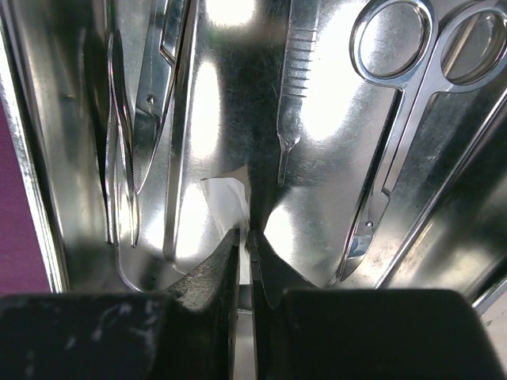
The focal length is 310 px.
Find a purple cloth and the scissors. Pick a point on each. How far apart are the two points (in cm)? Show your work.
Purple cloth: pixel (21, 267), depth ≈ 17.3 cm
Scissors: pixel (168, 19), depth ≈ 10.1 cm
Difference across the image ≈ 14.3 cm
Depth difference = 17.3 - 10.1 = 7.2 cm
Distance = sqrt(difference across the image^2 + depth difference^2) = sqrt(14.3^2 + 7.2^2) = 16.0 cm
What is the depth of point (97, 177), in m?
0.13
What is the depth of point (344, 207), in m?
0.14
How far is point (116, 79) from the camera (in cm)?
11.1
